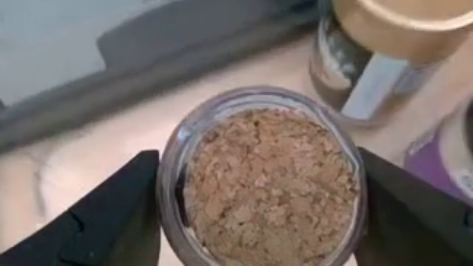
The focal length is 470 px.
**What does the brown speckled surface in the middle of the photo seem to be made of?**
Cork

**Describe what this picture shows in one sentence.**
A round, clear-rimmed container with a speckled brown cork-like top sits between two black gripper fingers, with other jar-like containers to the right and a grey object behind on a pale surface.

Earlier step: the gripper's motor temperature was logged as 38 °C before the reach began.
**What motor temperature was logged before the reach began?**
38 °C

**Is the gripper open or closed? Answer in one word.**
Open

